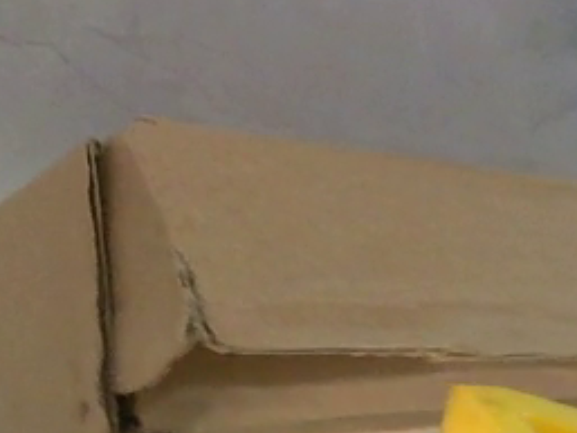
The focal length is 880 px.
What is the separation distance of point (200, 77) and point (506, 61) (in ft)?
0.603

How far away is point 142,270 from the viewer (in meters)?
0.140

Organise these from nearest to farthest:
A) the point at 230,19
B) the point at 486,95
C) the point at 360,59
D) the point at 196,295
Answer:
1. the point at 196,295
2. the point at 230,19
3. the point at 360,59
4. the point at 486,95

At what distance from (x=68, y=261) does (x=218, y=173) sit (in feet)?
0.102

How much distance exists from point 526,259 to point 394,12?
24.6cm

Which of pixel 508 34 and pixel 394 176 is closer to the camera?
pixel 394 176

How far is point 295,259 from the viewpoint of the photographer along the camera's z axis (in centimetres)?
14.9

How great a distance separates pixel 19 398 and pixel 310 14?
25.1 centimetres

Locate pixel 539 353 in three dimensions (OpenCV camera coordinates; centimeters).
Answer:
(4.5, 2.4, 17.0)

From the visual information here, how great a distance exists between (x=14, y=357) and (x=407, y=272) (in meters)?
0.077

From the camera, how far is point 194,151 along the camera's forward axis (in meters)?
0.150

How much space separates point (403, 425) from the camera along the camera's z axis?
0.173 metres

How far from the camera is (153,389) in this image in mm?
139

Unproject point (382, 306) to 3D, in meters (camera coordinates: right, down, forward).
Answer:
(0.015, 0.015, 0.154)

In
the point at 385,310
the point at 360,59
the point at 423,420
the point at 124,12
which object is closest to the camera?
the point at 385,310

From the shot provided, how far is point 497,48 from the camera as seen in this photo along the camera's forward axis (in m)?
0.451

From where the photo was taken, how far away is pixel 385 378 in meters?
0.167

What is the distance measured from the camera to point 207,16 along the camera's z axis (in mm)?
347

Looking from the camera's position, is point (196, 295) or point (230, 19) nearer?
point (196, 295)

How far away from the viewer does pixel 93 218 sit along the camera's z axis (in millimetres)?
148

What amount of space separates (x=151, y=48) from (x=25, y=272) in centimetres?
17.7

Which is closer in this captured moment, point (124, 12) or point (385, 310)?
point (385, 310)

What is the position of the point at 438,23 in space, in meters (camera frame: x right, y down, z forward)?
(0.072, -0.093, 0.426)
